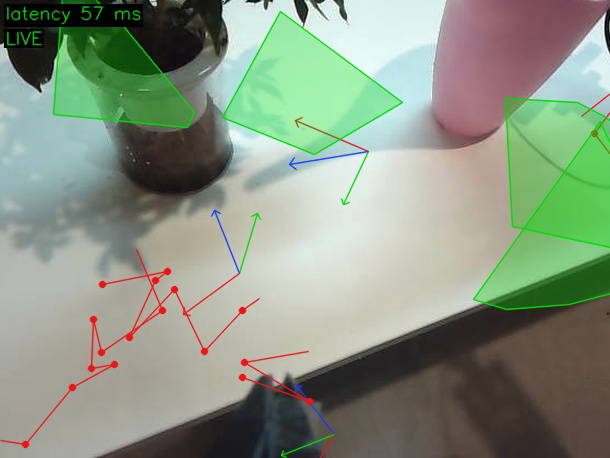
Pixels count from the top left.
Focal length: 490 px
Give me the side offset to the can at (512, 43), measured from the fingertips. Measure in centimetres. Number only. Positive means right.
15.0
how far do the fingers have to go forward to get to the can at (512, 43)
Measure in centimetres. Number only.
32.8
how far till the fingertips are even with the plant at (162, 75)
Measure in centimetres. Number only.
27.2
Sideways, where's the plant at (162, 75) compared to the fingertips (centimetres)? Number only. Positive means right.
-10.5
